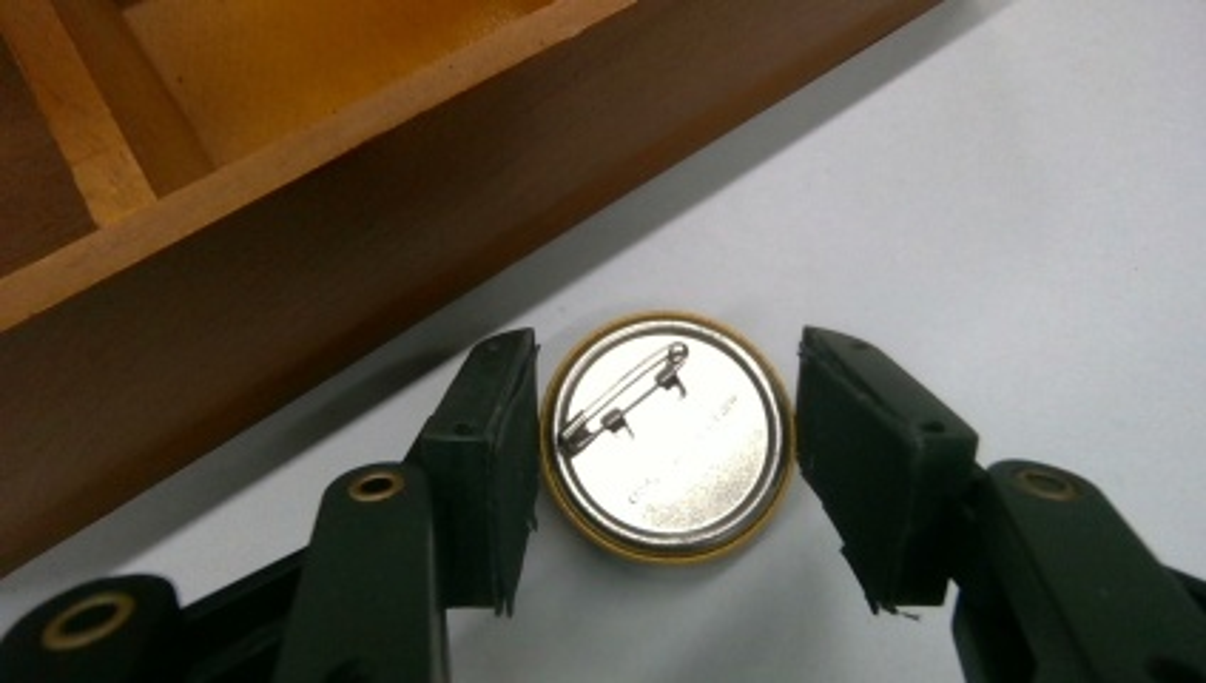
Which vertical direction in the frame gets the round pin badge over to the wooden compartment tray seen at (285, 163)?
=> up
Seen from the wrist camera, is moving the wooden compartment tray seen at (285, 163) toward the round pin badge a move to the right or to the left?
=> right
Would you say the round pin badge is narrower than 5.3 cm?
=> yes
